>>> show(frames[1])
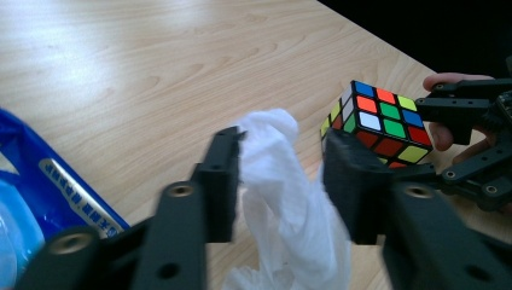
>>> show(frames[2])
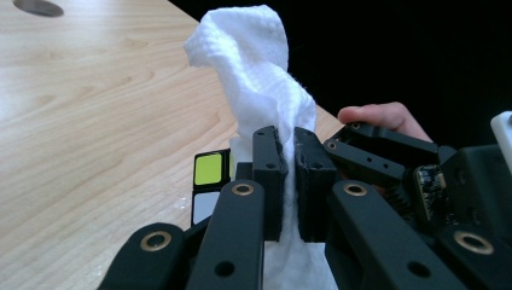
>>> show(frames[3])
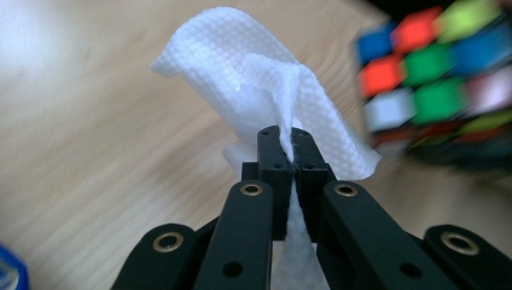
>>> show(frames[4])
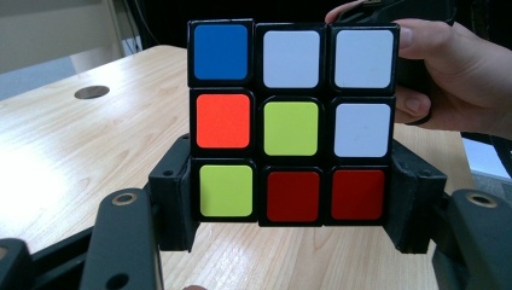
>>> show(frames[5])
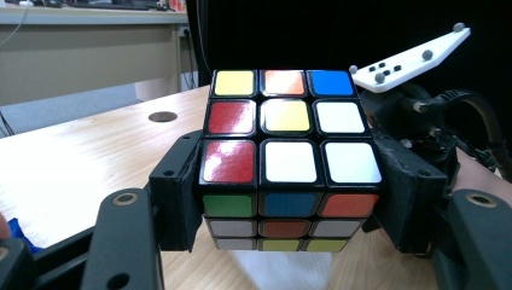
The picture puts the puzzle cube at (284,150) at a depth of 3.4 inches.
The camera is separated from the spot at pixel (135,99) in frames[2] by 11.1 inches.
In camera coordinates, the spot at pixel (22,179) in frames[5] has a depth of 11.4 inches.
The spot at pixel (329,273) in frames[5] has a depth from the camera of 8.6 inches.
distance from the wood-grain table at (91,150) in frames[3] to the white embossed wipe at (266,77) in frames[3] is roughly 4.4 inches
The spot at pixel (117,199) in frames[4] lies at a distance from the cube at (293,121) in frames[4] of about 2.1 inches.
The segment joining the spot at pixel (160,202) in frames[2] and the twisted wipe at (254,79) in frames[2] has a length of 5.4 inches.
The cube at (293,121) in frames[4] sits 3.0 inches from the camera.
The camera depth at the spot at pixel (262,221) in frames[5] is 3.5 inches.
